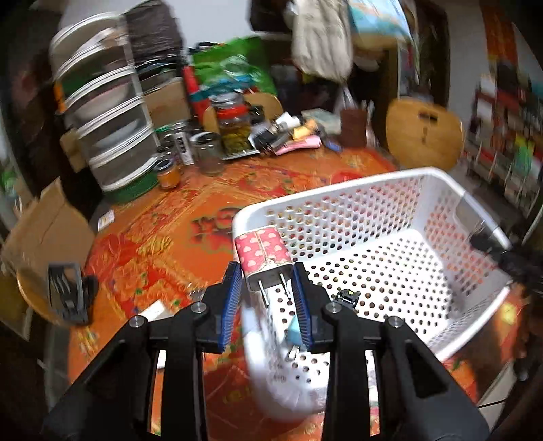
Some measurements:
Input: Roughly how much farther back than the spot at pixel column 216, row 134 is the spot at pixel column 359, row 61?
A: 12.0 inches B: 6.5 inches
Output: B: 6.5 inches
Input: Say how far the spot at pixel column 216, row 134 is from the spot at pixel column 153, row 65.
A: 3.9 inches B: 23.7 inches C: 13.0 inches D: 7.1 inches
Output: B: 23.7 inches
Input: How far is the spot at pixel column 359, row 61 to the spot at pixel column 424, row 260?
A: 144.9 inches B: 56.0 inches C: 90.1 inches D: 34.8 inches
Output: D: 34.8 inches
